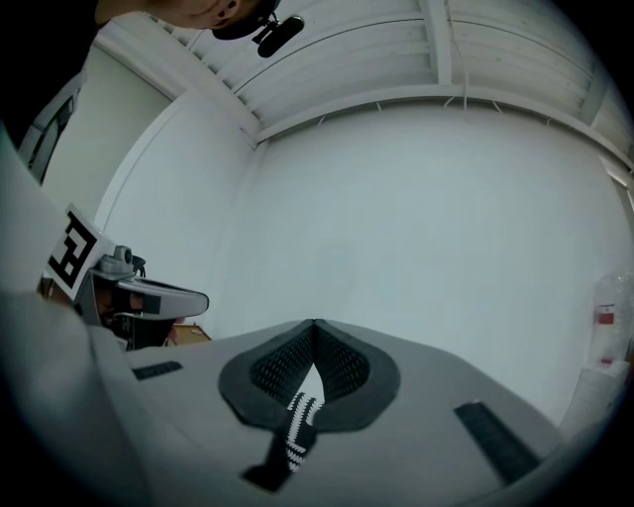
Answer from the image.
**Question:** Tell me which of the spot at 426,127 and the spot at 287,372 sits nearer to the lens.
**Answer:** the spot at 287,372

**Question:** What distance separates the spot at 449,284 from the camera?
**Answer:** about 20.0 inches

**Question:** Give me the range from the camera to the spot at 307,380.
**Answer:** about 24.0 inches

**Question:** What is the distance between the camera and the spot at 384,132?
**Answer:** about 34.5 inches

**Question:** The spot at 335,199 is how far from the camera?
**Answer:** about 34.1 inches

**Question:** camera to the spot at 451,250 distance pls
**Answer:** about 21.3 inches

